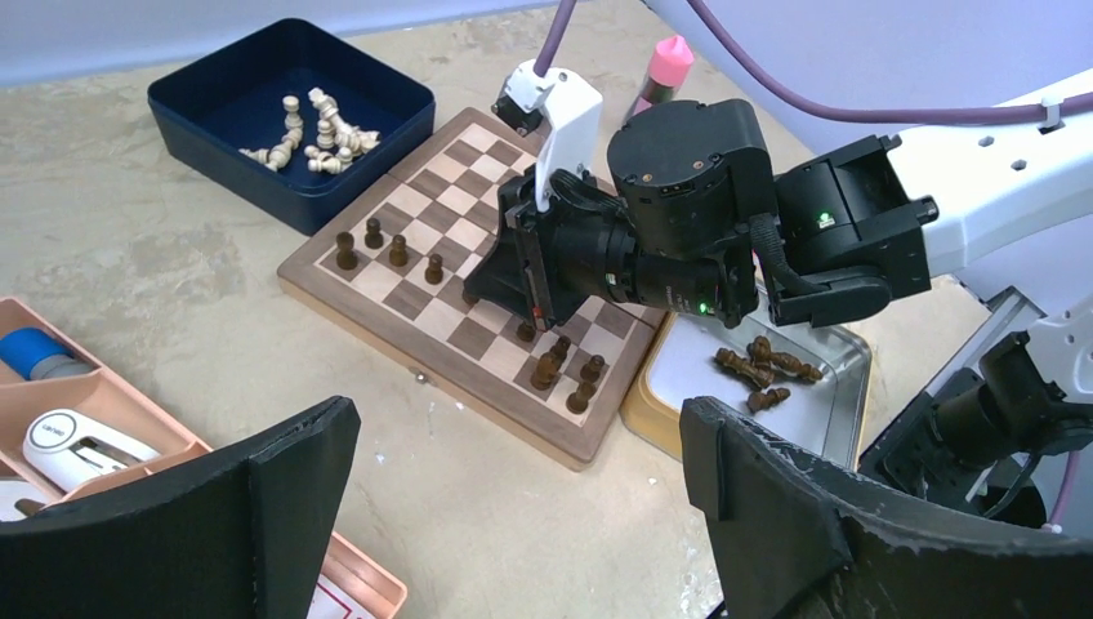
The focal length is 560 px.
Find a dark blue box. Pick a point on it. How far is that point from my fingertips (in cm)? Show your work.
Where the fingertips would meet: pixel (525, 408), depth ≈ 14.8 cm
Dark blue box: pixel (214, 102), depth ≈ 52.2 cm
Forward = object depth − fingertip depth = 52.2 − 14.8 = 37.4 cm
Right of the fingertips ≈ -31.6 cm
Down from the fingertips ≈ -22.7 cm
Straight-line distance = √(forward² + right² + down²) = √(37.4² + (-31.6)² + (-22.7)²) = 54.0 cm
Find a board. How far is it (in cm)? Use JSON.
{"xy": [449, 338], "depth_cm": 43.9}
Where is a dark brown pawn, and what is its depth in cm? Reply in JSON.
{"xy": [347, 257], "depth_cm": 44.2}
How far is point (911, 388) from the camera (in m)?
0.574
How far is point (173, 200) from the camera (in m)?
0.472
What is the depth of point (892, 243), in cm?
25.5
